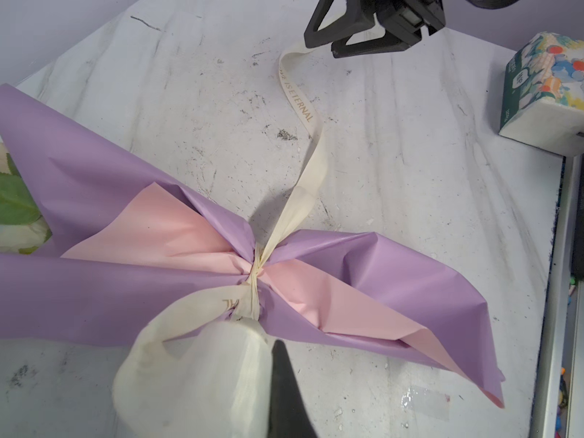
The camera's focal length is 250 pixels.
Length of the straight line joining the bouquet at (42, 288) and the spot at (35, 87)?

I'd say 0.351 metres.

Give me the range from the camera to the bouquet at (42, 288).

I'd say 0.154 metres.

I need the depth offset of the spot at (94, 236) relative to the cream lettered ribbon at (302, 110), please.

Roughly -0.160 metres.

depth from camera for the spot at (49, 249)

0.198 metres, roughly.

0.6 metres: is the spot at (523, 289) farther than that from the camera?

no

